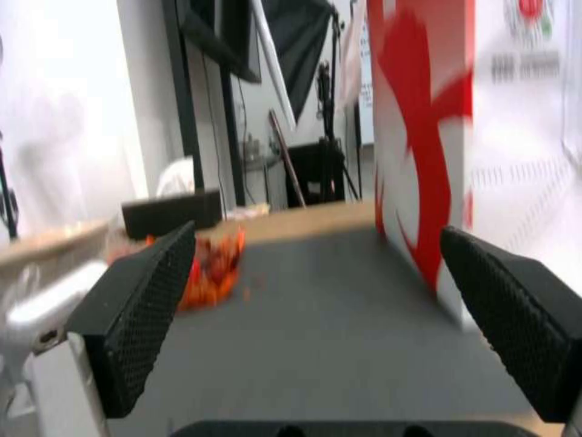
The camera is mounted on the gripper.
point (238, 191) distance from viewpoint: 151.4 cm
point (33, 392) distance from viewpoint: 6.0 cm
point (234, 40) distance from viewpoint: 118.6 cm
point (459, 343) distance from viewpoint: 24.0 cm
point (95, 317) distance from viewpoint: 7.2 cm
point (167, 263) distance from viewpoint: 9.5 cm
point (17, 75) camera depth: 83.5 cm
